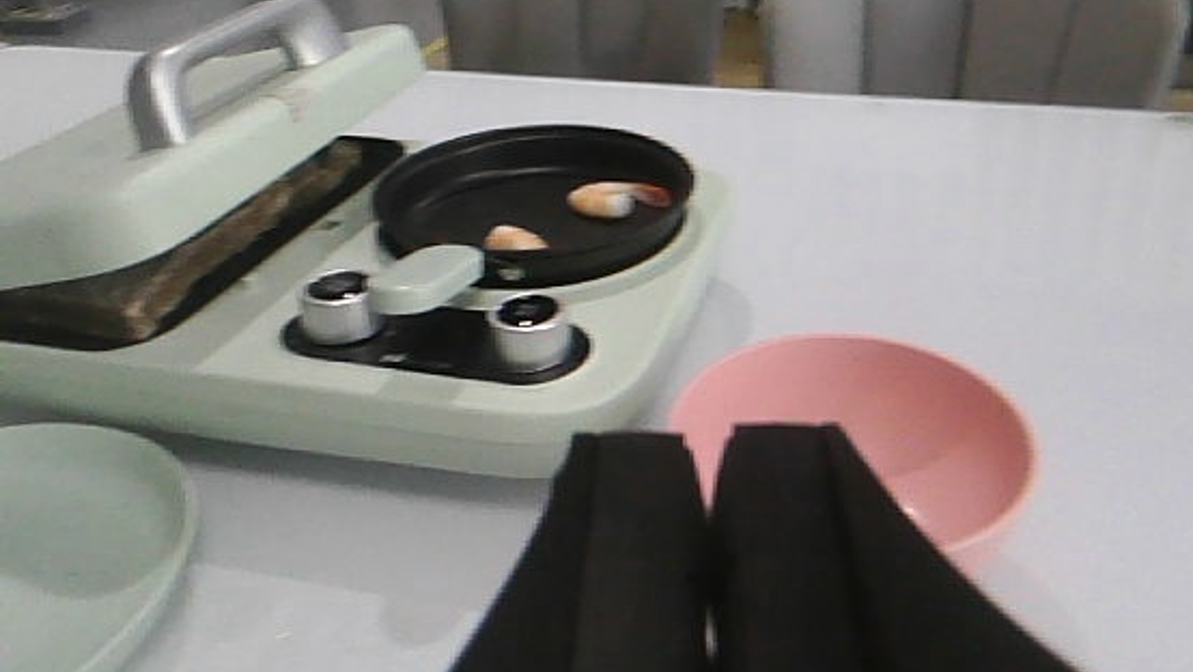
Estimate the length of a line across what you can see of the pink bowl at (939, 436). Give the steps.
Actual size ≈ 12.9 cm
Edges: (688, 389), (1032, 480)
Size in the image = √((1032 - 688)² + (480 - 389)²) = 356 px
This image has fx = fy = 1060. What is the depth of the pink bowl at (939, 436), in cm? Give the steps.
Depth = focal length × actual size / size in the image = 1060 × 12.9 / 356 = 38.4 cm
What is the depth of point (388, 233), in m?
0.513
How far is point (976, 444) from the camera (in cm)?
40.4
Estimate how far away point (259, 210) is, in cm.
50.7
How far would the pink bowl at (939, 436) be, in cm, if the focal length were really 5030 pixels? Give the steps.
Depth = focal length × actual size / size in the image = 5030 × 12.9 / 356 = 182.3 cm
